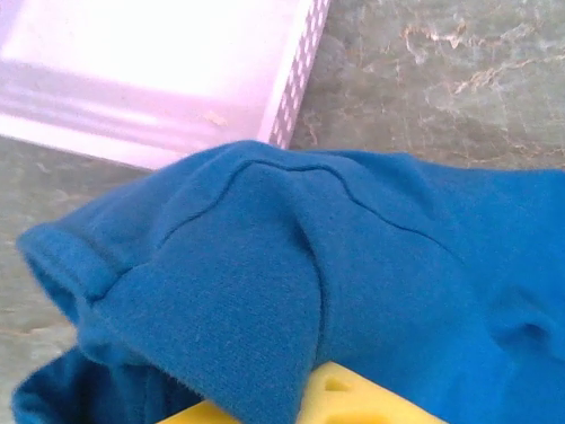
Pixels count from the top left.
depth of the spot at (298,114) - 295 millimetres
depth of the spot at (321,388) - 80 millimetres
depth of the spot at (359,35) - 301 millimetres
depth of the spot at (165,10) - 324 millimetres
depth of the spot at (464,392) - 195 millimetres
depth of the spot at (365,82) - 293 millimetres
